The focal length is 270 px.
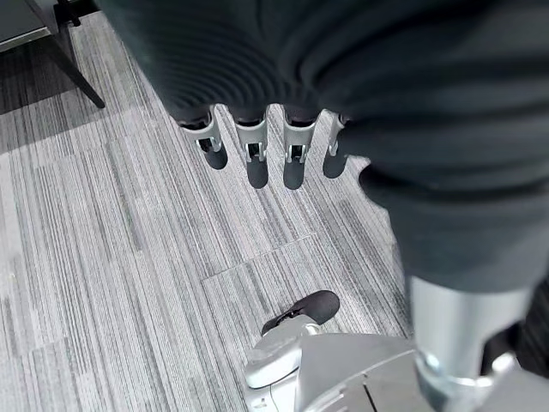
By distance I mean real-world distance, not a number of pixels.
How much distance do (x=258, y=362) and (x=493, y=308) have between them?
1.197 ft

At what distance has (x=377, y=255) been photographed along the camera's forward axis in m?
0.648

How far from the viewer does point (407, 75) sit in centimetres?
4.5

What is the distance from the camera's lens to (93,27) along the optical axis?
0.815 m

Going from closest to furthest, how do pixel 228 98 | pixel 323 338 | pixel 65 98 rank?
pixel 228 98 → pixel 323 338 → pixel 65 98

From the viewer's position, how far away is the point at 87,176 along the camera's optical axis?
68.1 centimetres

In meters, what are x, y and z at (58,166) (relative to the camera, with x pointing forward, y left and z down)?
(0.685, 0.566, -0.143)

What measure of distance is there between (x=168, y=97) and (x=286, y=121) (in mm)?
60

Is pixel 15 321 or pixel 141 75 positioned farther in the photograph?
pixel 141 75

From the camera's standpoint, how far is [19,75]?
2.484 ft

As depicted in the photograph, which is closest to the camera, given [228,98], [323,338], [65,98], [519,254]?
[519,254]

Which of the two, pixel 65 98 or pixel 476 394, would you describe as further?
pixel 65 98

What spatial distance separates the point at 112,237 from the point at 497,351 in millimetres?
727

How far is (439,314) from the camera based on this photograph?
0.072 m

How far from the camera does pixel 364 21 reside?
4.4 cm

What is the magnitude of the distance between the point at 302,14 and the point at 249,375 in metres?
0.403

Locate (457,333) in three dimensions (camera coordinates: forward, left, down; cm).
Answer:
(7.4, -4.9, 3.0)

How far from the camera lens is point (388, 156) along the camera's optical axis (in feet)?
0.180

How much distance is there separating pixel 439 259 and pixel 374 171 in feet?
0.085

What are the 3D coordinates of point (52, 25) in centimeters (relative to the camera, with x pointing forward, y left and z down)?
(51.0, 44.1, -38.3)

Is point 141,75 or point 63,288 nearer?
point 63,288

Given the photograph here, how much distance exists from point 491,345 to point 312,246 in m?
0.573

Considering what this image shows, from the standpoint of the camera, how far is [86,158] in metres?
0.694
